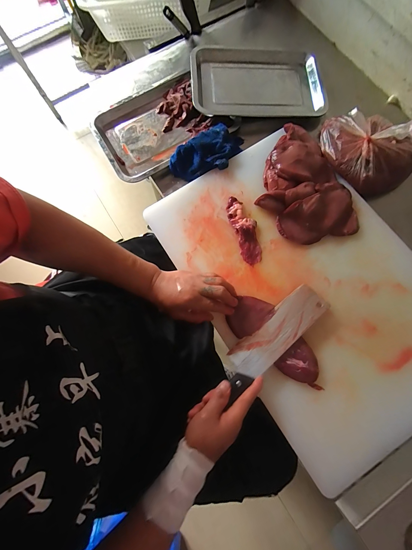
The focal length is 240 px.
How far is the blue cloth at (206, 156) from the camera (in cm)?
51.5
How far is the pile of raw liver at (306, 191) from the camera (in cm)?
49.3
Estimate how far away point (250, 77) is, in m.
0.556
